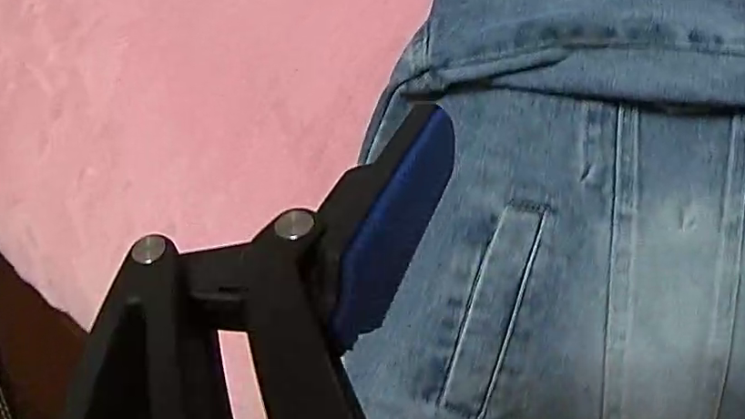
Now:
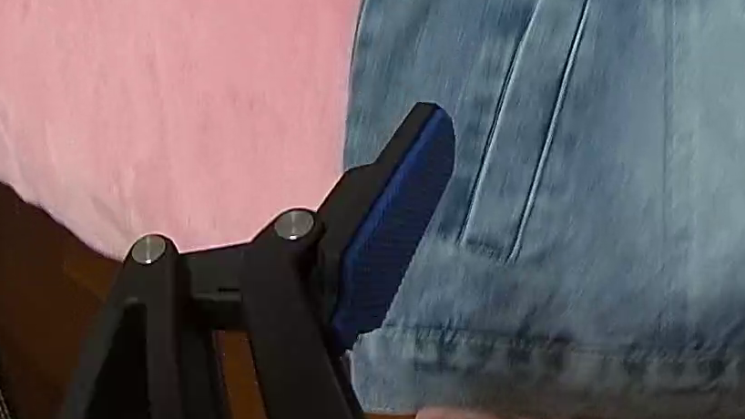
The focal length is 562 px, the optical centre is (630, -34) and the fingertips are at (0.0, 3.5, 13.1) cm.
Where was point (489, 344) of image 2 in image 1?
out of view
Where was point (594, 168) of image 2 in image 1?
[544, 357]
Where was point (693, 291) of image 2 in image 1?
out of view
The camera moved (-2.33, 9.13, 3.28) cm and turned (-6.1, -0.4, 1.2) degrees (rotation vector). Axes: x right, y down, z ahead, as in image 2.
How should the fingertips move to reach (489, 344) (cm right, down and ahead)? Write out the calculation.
Same point in image 1: out of view, so can't triangulate
Estimated depth ~ 18.1 cm
Right of the camera ~ -5.6 cm
Down from the camera ~ 15.0 cm
From the fingertips = (right, down, depth) - fingertips = (-5.6, 15.0, 18.1) - (0.0, 3.5, 13.1) = (-5.6, 11.5, 5.0) cm
Between the fingers? no
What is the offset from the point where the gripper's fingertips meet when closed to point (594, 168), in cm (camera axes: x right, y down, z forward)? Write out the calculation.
Same point in image 1: (544, 357)
Lens distortion: too large to triangulate
Estimated depth ~ 22.1 cm
Right of the camera ~ -1.5 cm
Down from the camera ~ 8.3 cm
From the fingertips = (right, down, depth) - fingertips = (-1.5, 8.3, 22.1) - (0.0, 3.5, 13.1) = (-1.5, 4.8, 9.0) cm
Between the fingers? no
